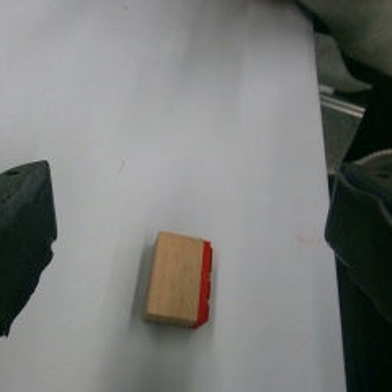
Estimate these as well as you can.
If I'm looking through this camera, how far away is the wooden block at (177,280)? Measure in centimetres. The range from the camera to the wooden block at (177,280) is 14.5cm.
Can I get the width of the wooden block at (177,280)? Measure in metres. The estimated width of the wooden block at (177,280) is 0.025m.
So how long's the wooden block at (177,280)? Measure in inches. The span of the wooden block at (177,280) along its longest direction is 1.4in.
